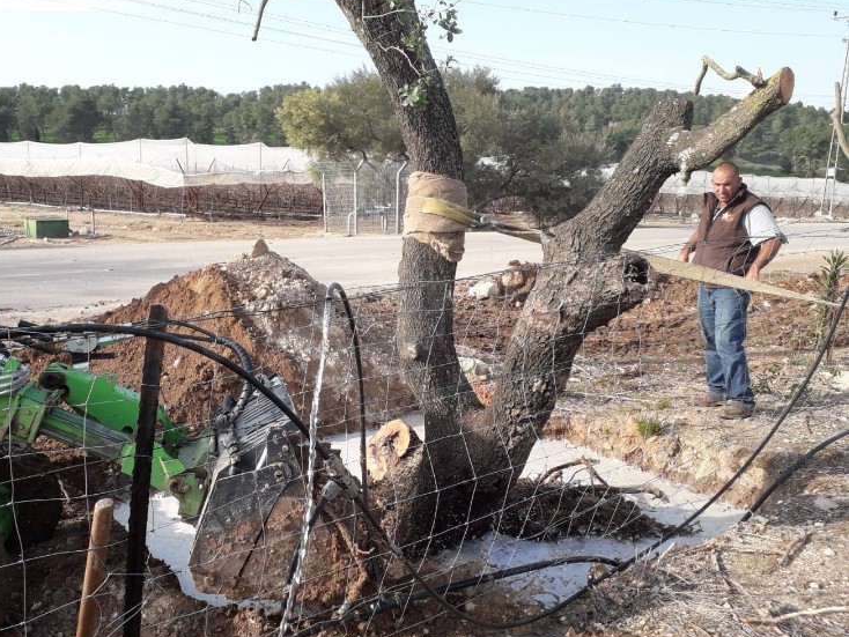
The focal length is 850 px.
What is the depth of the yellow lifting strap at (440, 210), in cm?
394.3
